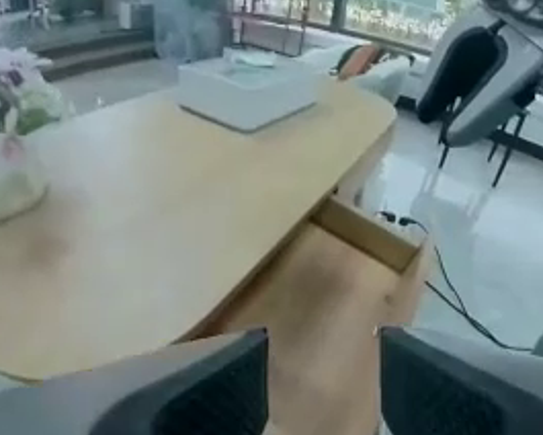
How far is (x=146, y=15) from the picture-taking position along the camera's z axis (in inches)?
108.04

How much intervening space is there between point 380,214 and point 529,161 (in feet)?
4.869

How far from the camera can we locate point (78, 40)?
2333mm

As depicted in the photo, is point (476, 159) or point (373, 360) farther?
point (476, 159)

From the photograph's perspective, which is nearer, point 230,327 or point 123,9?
point 230,327

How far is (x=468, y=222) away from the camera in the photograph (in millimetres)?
1121

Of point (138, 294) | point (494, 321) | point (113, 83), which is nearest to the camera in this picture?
point (138, 294)

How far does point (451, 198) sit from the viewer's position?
125.6 cm

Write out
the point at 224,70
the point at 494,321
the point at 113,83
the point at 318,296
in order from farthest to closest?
1. the point at 113,83
2. the point at 494,321
3. the point at 224,70
4. the point at 318,296

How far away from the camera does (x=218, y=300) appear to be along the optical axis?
0.295m

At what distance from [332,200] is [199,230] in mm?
223

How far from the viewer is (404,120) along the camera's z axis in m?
1.974

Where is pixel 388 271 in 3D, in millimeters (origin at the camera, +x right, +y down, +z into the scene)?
(186, 91, 478)

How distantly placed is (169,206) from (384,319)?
33.0cm

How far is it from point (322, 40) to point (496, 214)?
6.333 ft

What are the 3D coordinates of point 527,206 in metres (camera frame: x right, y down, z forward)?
(1.252, -0.030, 1.223)

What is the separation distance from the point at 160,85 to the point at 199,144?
195.5 cm

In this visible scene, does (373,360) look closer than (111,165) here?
Yes

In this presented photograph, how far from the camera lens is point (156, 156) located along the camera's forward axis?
481 millimetres

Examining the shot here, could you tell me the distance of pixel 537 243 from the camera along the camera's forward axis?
1.022 meters

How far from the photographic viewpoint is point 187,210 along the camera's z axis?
0.391m

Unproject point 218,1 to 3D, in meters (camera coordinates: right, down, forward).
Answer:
(-0.514, -1.830, 2.317)

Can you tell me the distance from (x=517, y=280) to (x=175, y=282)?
1.114m
